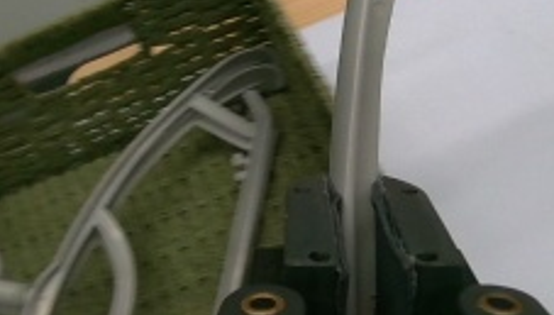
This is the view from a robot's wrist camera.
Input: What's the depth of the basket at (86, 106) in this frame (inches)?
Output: roughly 14.9 inches
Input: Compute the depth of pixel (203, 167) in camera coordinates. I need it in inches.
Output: roughly 14.9 inches
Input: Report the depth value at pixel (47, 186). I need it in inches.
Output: roughly 15.6 inches
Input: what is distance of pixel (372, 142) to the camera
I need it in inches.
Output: roughly 4.1 inches
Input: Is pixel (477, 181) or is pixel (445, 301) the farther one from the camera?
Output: pixel (477, 181)
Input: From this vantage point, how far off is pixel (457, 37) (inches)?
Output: roughly 16.4 inches
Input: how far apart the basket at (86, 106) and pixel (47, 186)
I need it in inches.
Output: roughly 2.8 inches
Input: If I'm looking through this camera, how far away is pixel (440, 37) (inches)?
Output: roughly 16.5 inches
